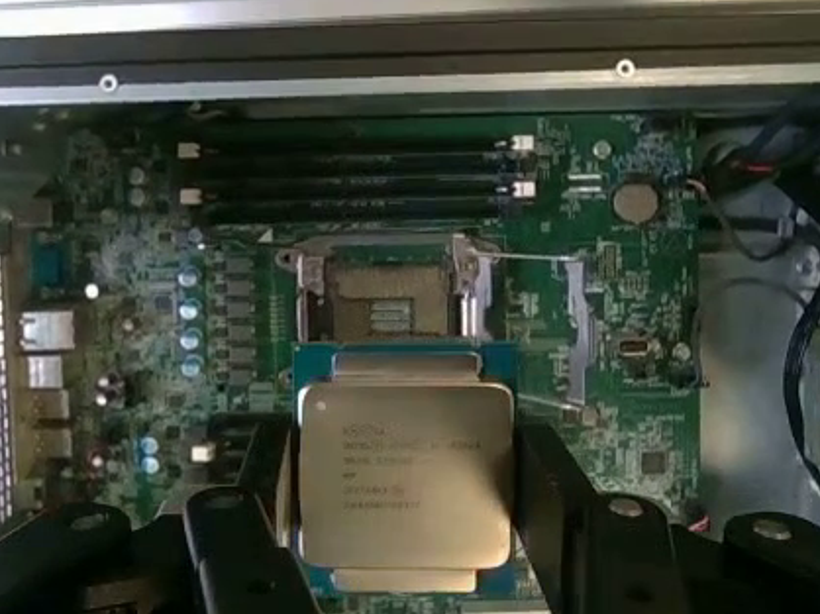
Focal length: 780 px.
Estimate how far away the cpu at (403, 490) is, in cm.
13.7
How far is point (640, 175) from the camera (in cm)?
35.5
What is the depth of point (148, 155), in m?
0.359
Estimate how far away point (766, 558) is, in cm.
9.0
